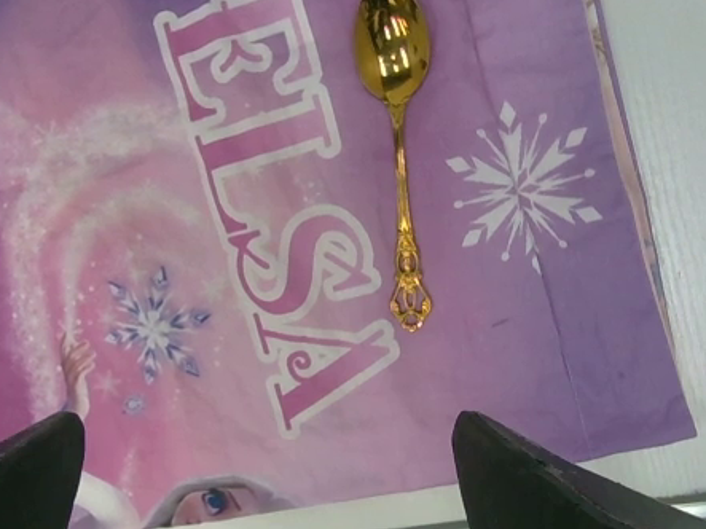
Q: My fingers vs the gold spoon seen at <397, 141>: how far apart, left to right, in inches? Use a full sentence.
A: To be in line with the gold spoon seen at <397, 141>, the fingertips should slide 2.4 inches right.
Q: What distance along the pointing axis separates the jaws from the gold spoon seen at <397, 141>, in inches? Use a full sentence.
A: Along where the gripper points, the separation between its tips and the gold spoon seen at <397, 141> is 7.2 inches.
